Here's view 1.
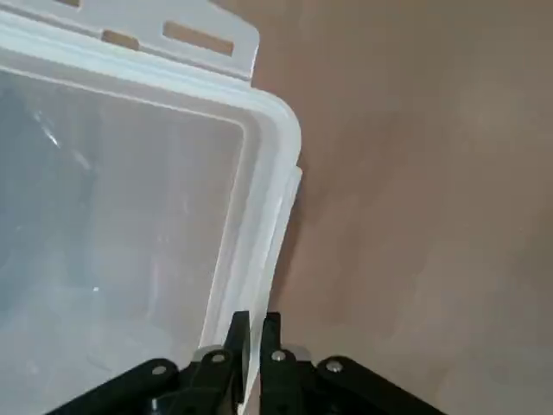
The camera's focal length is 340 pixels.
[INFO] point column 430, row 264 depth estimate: 25.7 cm
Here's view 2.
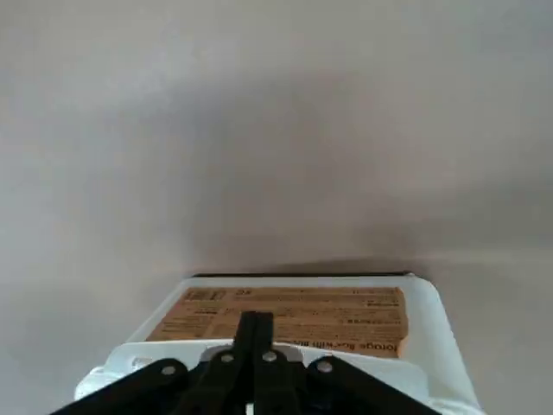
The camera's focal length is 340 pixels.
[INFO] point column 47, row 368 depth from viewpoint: 41.0 cm
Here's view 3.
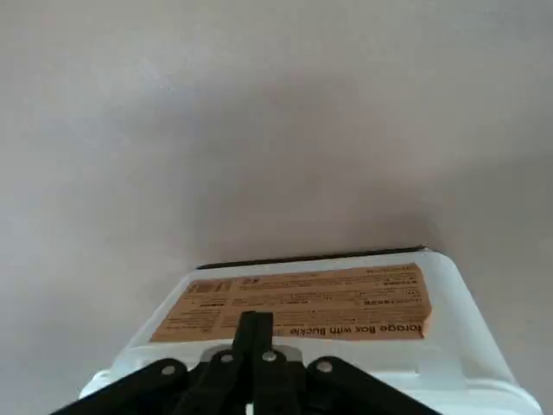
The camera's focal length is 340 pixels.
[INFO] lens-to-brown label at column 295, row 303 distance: 19.0 cm
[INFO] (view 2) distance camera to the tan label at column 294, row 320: 20.0 cm
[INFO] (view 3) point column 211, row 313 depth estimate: 19.9 cm
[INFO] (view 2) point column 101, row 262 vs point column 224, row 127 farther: point column 101, row 262
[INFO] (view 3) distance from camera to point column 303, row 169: 21.3 cm
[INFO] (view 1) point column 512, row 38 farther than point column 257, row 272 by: 5.1 cm
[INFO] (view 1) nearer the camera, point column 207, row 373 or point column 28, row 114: point column 207, row 373
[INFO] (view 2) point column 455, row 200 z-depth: 20.4 cm
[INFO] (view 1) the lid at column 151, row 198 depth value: 21.9 cm
